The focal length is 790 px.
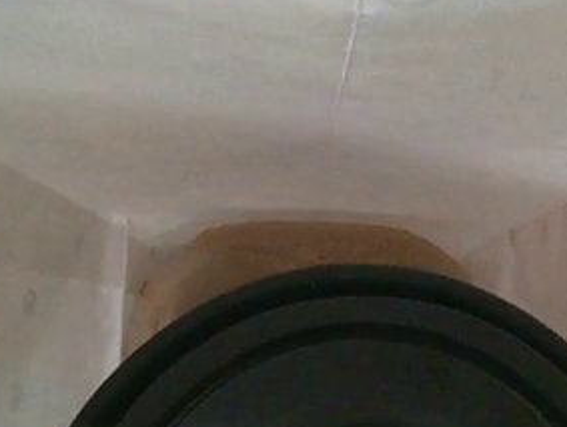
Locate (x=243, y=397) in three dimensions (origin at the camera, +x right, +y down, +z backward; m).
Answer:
(-0.004, 0.020, -0.084)

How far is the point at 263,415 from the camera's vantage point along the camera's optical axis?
83mm

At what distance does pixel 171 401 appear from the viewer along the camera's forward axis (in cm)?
8.3

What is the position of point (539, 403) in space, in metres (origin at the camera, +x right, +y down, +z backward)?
(0.028, 0.021, -0.084)

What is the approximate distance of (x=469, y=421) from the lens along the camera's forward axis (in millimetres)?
82

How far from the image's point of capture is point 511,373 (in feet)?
0.276

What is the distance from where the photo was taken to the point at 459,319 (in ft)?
0.283

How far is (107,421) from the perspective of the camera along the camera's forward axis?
0.088 meters

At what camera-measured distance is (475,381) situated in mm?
85

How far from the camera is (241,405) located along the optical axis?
0.083 metres

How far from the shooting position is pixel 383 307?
0.284 feet

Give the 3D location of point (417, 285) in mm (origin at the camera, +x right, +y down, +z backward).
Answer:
(15, 8, -90)
